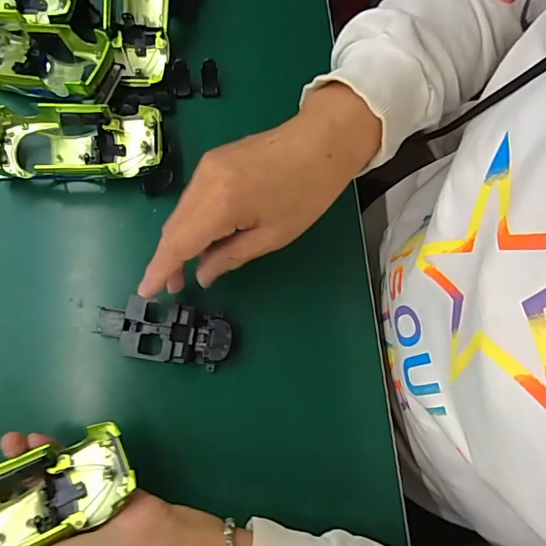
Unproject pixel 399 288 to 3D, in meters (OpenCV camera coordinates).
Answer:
(0.082, 0.011, 0.313)

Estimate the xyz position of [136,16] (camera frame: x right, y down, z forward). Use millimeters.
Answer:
(-123, -227, 382)

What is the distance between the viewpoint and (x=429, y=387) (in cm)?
29.4

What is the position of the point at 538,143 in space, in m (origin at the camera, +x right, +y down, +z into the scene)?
(0.114, -0.057, 0.216)

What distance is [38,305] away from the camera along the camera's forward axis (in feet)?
1.026

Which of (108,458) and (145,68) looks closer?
(108,458)

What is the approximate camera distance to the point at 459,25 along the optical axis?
29.5 cm

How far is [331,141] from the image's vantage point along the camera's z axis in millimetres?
266

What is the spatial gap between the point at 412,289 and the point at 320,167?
99mm

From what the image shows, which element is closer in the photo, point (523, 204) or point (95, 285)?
point (523, 204)

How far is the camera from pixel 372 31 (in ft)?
0.969

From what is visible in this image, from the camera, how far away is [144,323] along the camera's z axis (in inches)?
12.07

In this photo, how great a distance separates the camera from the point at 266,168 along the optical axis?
25.5cm

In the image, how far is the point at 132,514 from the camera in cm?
24.0

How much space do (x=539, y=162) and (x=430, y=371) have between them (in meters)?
0.137

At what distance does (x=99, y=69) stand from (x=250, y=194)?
17.3 centimetres

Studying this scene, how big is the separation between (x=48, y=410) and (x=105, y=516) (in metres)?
0.094

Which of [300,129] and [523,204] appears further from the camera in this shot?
[300,129]

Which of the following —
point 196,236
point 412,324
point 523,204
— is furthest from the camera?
point 412,324

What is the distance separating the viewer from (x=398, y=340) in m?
0.322

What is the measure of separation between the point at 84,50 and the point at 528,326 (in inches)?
14.19

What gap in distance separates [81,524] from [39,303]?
160mm

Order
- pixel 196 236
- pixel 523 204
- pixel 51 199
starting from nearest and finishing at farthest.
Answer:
pixel 523 204, pixel 196 236, pixel 51 199
